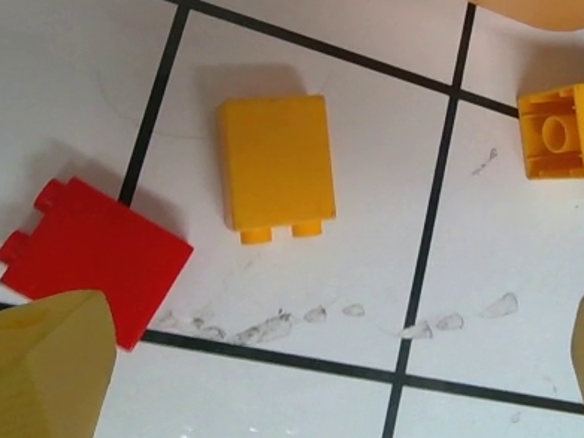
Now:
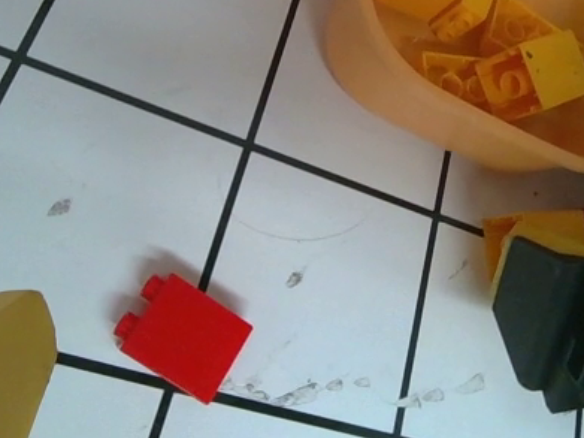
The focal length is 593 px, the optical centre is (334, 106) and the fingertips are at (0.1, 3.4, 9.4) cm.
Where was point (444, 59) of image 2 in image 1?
out of view
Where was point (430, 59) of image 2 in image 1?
out of view
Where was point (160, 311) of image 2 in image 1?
[58, 227]
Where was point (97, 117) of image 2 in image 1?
out of view
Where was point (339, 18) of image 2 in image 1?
out of view
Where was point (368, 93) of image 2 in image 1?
out of view
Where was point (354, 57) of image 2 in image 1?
out of view
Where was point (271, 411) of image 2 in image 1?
[229, 352]
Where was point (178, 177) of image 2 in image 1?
[83, 47]
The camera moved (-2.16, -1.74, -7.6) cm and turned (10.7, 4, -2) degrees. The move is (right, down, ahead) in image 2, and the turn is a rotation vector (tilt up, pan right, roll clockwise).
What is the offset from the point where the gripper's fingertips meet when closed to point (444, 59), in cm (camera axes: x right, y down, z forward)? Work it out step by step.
Match in image 1: out of view, so can't triangulate
Depth ≈ 28.7 cm
Right of the camera = (x − centre x) × depth ÷ focal length = (444 − 334) × 28.7 ÷ 593 = 5.3 cm
Down from the camera = (y − centre y) × depth ÷ focal length = (59 − 106) × 28.7 ÷ 593 = -2.3 cm
From the fingertips = (right, down, depth) − fingertips = (5.3, -2.3, 28.7) − (0.1, 3.4, 9.4) = (5.2, -5.7, 19.3) cm
Would the fingertips close on that exact spot? no
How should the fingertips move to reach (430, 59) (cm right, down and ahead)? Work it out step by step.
Match in image 1: out of view, so can't triangulate
Depth ≈ 28.6 cm
Right of the camera = (x − centre x) × depth ÷ focal length = (430 − 334) × 28.6 ÷ 593 = 4.6 cm
Down from the camera = (y − centre y) × depth ÷ focal length = (59 − 106) × 28.6 ÷ 593 = -2.3 cm
From the fingertips = (right, down, depth) − fingertips = (4.6, -2.3, 28.6) − (0.1, 3.4, 9.4) = (4.5, -5.7, 19.2) cm
Would the fingertips close on that exact spot? no
